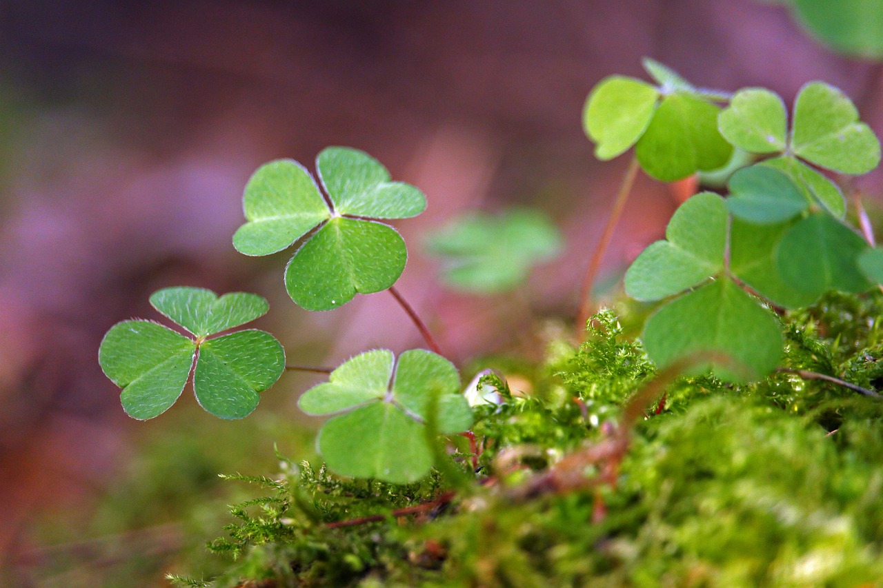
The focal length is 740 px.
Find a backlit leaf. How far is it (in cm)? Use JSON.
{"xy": [386, 413], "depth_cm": 10.5}
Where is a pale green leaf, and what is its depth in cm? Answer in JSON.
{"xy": [715, 331], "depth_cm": 10.4}
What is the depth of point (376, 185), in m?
0.13
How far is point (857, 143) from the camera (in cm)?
12.2
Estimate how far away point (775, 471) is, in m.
0.08
